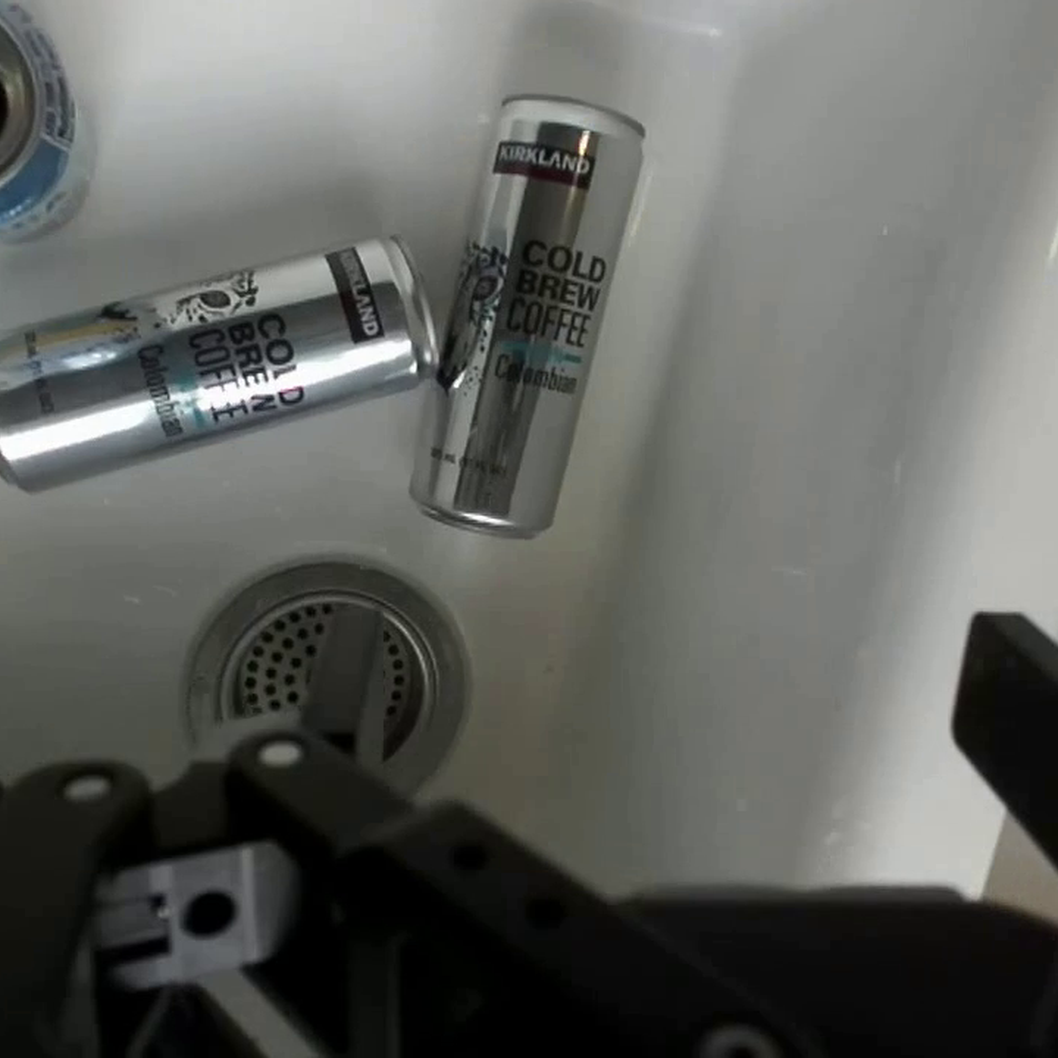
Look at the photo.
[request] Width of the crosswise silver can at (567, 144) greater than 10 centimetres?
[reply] no
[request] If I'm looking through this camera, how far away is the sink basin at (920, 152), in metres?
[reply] 0.322 metres
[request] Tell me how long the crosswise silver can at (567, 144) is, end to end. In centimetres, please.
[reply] 15.9 centimetres
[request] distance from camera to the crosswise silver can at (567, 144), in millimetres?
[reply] 381 millimetres
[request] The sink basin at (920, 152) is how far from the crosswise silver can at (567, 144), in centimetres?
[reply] 11.8 centimetres
